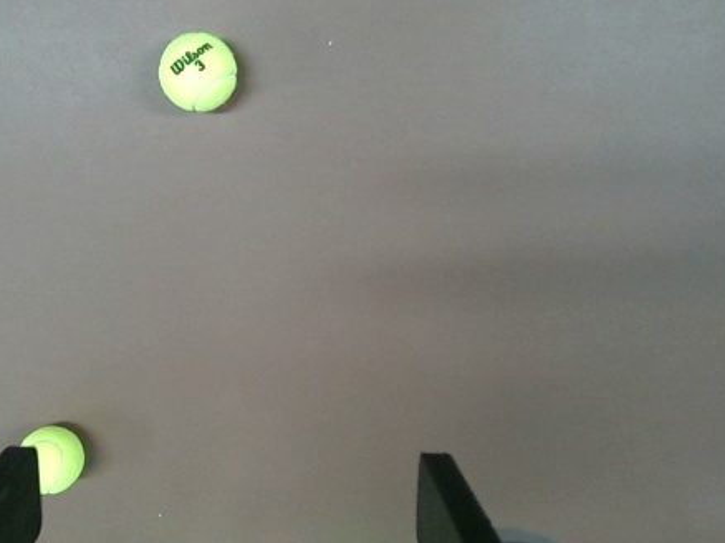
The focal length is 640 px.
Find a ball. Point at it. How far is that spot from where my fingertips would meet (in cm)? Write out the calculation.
Where the fingertips would meet: pixel (229, 488), depth: about 16.4 cm
Ball: pixel (196, 72), depth: about 54.4 cm
Forward = object depth - fingertip depth = 54.4 - 16.4 = 38.0 cm
Right of the fingertips: about -5.2 cm
Down from the fingertips: about -20.9 cm
Total distance = sqrt(forward^2 + right^2 + down^2) = sqrt(38.0^2 + (-5.2)^2 + (-20.9)^2) = 43.7 cm
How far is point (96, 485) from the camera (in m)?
0.707
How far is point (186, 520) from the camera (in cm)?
71.3
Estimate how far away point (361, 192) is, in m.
0.626
